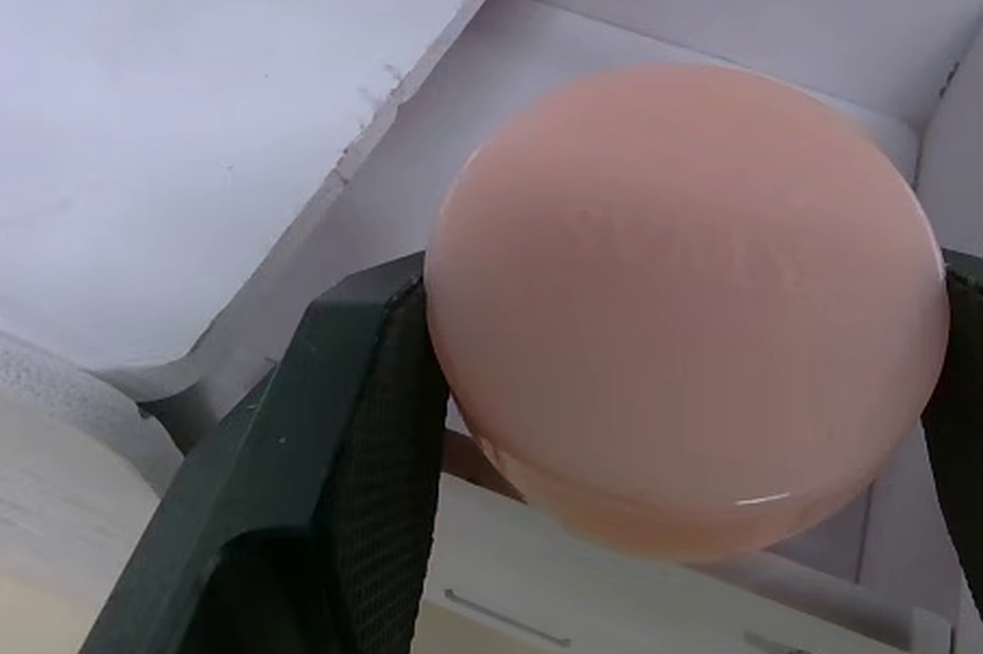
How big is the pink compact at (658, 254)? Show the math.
Actual size ~ 5.6 cm
Edge pixels: (563, 87), (814, 525)
Size in pixels = sqrt((814 - 563)**2 + (525 - 87)**2) = 505 px
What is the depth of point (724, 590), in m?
0.089
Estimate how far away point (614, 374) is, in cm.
8.3
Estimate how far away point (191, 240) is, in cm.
10.3
